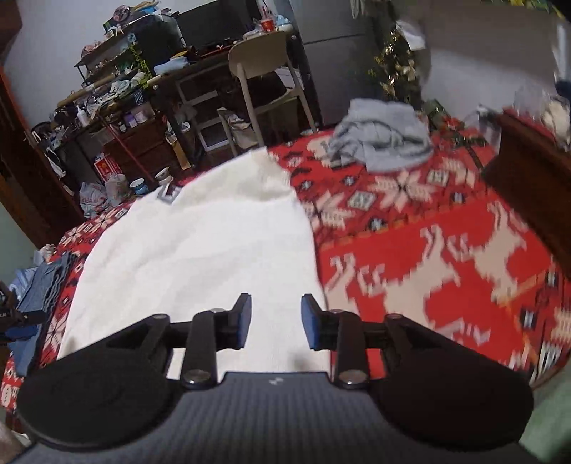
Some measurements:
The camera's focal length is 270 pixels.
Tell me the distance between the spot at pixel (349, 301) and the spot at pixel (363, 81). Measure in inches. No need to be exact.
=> 68
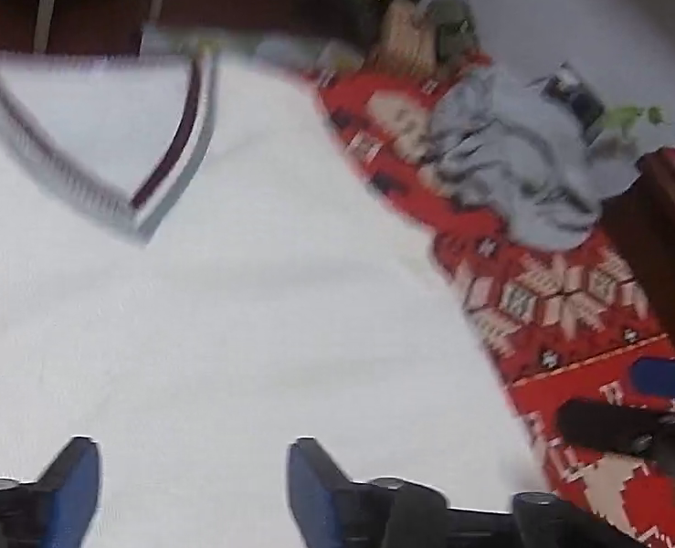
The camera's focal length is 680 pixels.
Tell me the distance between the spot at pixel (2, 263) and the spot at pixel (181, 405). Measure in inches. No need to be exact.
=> 5
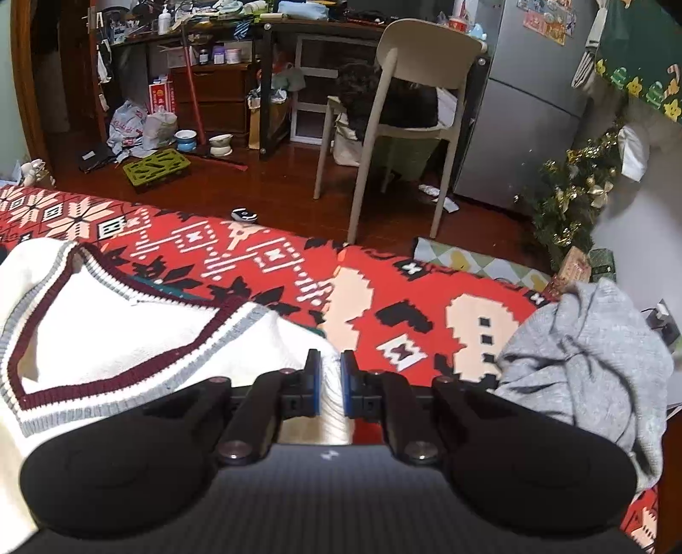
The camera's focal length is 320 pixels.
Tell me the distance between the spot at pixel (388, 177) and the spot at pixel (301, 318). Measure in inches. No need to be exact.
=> 50
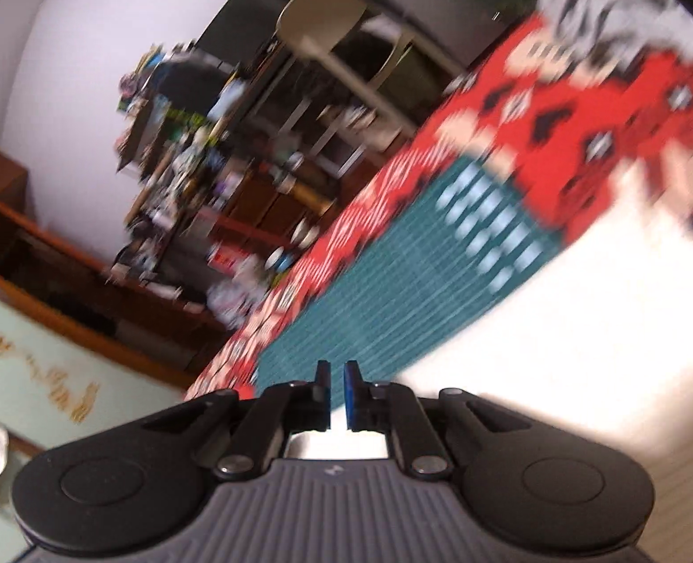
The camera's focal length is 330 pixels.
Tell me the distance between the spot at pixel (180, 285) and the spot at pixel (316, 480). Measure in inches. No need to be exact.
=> 91
